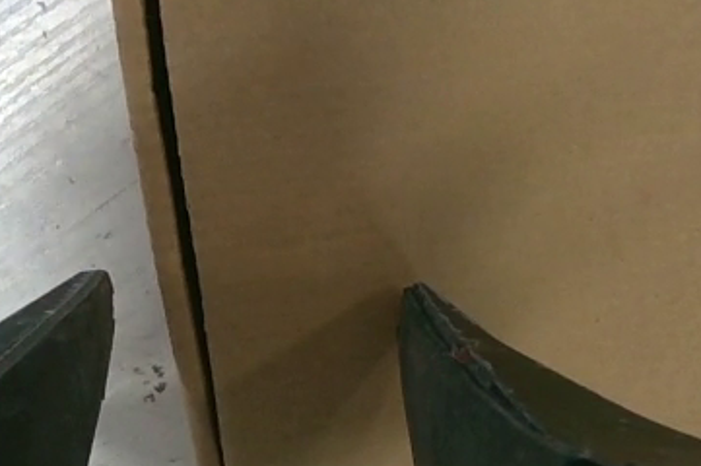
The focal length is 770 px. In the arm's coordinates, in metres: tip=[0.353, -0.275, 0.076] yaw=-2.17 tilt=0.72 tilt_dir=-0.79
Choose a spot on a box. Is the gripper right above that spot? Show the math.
Box: at (521, 24)
Where the gripper would land: (249, 289)
Error right in the image ≈ 0.052 m
Error up in the image ≈ 0.053 m
Image right, in the arm's axes = (cos(yaw), sin(yaw)) = (cos(-2.17), sin(-2.17)) = (-0.564, -0.826)
Image up, in the arm's axes = (-sin(yaw), cos(yaw)) = (0.826, -0.564)
Move = error right · image right + error up · image up = 0.052 · (-0.564, -0.826) + 0.053 · (0.826, -0.564) = (0.014, -0.073) m
Goal = tip + move = (0.353, -0.275) + (0.014, -0.073) = (0.367, -0.348) m
Distance to move = √(0.014² + (-0.073)²) = 0.074 m
Lined up (within 0.02 m)? 0.074 ≥ 0.02, so no
